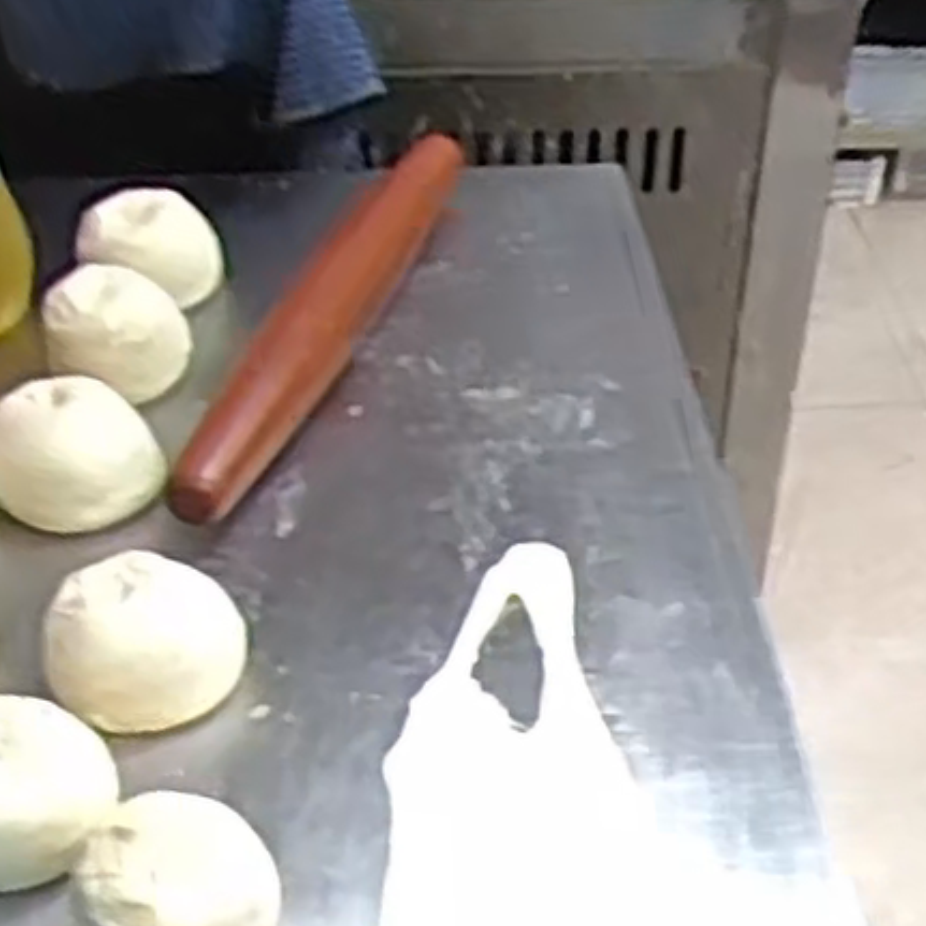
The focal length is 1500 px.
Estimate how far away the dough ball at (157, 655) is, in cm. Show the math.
Edges: (42, 643), (248, 643)
Actual size ~ 8.3 cm
Apparent size = 248 - 42 = 206 px
Depth = focal length * actual size / apparent size = 1500 * 8.3 / 206 = 60.4 cm
